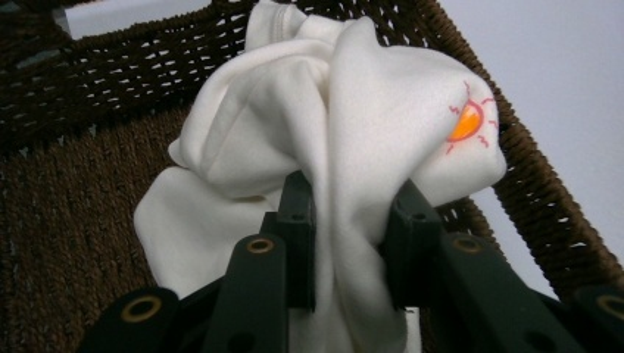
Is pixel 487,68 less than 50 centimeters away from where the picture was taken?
yes
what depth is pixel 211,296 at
Looks like 6.8 centimeters.
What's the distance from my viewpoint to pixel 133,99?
It's about 22.1 centimeters away.
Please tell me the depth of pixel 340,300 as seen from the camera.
Roughly 8.8 centimeters.
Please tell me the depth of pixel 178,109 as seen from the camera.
Maybe 23.6 centimeters.
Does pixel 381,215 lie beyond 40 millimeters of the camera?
yes
